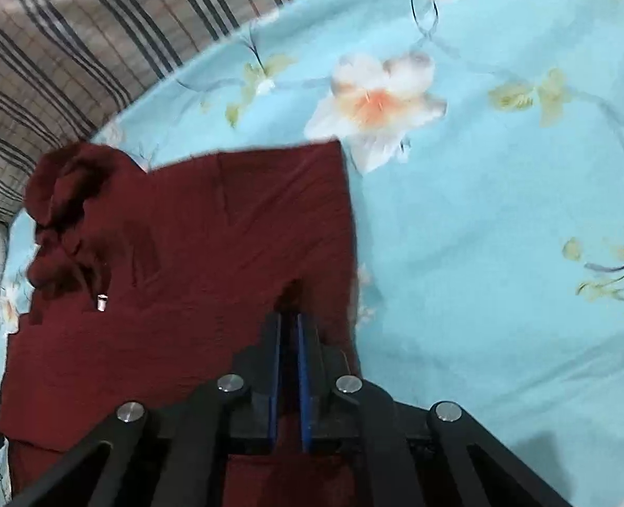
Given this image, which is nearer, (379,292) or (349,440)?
(349,440)

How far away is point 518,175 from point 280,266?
5.27 inches

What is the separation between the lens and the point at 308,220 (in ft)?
0.573

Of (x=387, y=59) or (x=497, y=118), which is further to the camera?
(x=387, y=59)

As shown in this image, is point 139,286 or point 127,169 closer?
point 139,286

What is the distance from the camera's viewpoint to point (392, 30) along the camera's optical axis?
0.210 metres

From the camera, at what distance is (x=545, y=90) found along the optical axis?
140 mm

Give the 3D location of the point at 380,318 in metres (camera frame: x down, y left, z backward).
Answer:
(0.029, -0.031, -0.142)

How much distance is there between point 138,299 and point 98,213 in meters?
0.105

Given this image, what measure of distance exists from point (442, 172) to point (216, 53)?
0.249 metres

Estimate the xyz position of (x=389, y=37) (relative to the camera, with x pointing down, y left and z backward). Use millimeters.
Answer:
(-167, -64, -207)

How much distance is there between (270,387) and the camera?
0.078 meters

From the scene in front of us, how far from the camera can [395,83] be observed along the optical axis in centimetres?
19.0

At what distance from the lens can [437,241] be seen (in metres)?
0.143

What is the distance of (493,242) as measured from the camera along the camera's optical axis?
12.8 centimetres

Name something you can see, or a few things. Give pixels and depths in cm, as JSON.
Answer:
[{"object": "blue floral bedsheet", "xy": [526, 208], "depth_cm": 12.6}, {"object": "striped bolster", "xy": [80, 24], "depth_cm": 21.2}]

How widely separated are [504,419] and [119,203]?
311 mm

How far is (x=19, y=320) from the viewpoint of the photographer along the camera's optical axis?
0.300m
